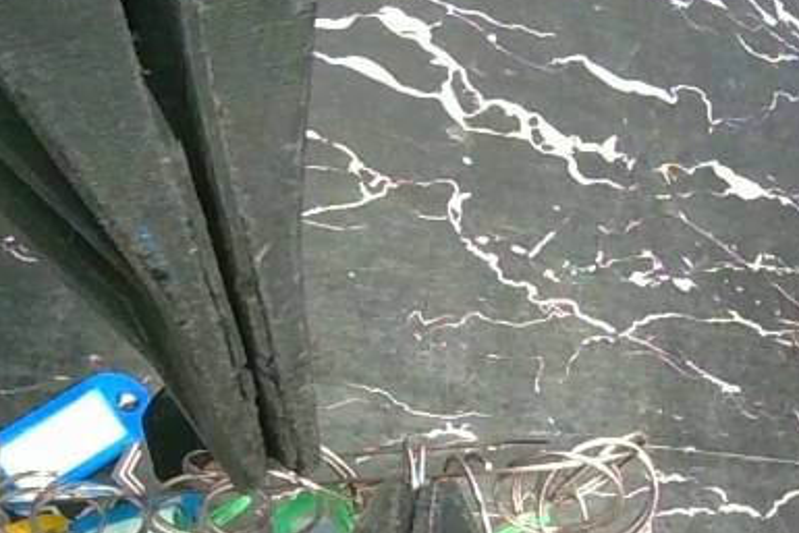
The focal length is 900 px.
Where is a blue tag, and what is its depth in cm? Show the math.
Position in the image: (79, 430)
Endpoints: (7, 476), (146, 392)
Size in the image = √((146 − 7)² + (476 − 392)²) = 162 px
Real size ≈ 4.0 cm
Depth = focal length × real size / size in the image = 900 × 4.0 / 162 = 22.2 cm
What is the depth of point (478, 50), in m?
0.350
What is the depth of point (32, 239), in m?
0.149
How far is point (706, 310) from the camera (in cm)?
36.5
